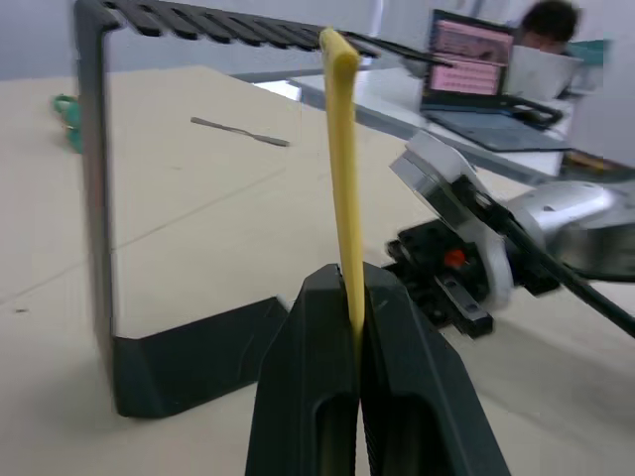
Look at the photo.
Could you estimate how far the point at [350, 264] is from the camera? (in centimetres)
7.0 cm

What depth does the camera see the point at [108, 322] at? (in centimetres)
15.7 cm

How much distance separates the camera from the point at [169, 270]? (in centimetres)
28.0 cm

Depth-wise, the point at [235, 375] or the point at [367, 310]: which comes first?
the point at [367, 310]

